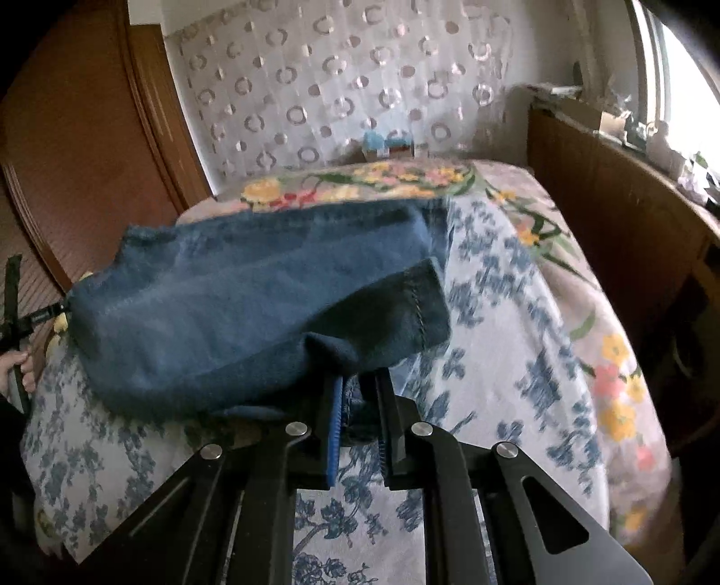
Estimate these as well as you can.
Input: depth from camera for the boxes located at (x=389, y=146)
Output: 5.2 feet
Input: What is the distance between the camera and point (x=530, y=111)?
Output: 4.1 feet
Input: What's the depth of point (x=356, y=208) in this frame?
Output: 0.8 feet
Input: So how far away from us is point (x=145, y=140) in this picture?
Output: 2.8 feet
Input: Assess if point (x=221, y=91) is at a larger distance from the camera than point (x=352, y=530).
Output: yes
